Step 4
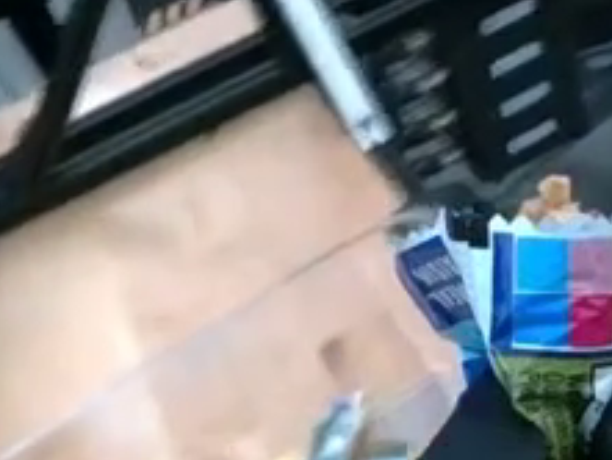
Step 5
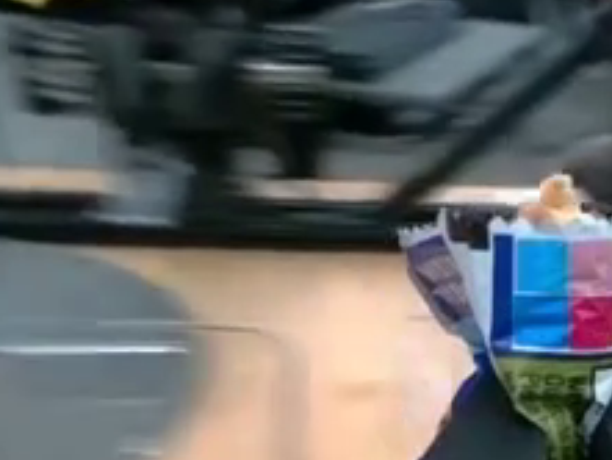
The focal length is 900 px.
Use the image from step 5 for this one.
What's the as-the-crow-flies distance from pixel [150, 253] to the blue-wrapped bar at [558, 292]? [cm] 70.9 cm.
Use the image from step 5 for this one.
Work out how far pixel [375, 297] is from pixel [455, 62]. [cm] 66.6 cm.
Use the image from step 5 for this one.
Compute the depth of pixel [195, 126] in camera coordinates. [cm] 55.3 cm.
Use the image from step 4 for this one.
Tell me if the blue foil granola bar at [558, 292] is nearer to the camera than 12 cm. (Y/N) Y.
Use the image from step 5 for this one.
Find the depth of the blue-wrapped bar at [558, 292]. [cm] 8.5 cm.
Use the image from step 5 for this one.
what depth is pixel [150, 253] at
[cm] 77.8 cm.
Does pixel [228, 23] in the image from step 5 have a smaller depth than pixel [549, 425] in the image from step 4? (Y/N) N.
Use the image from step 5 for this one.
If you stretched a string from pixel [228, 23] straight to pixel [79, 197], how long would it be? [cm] 33.1 cm.
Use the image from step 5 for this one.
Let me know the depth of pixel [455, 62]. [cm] 128.1 cm.
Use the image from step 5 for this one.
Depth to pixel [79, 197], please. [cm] 83.5 cm.
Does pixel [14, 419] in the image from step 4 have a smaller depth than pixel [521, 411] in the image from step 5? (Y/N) N.
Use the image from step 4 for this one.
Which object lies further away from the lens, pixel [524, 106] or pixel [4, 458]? Pixel [524, 106].
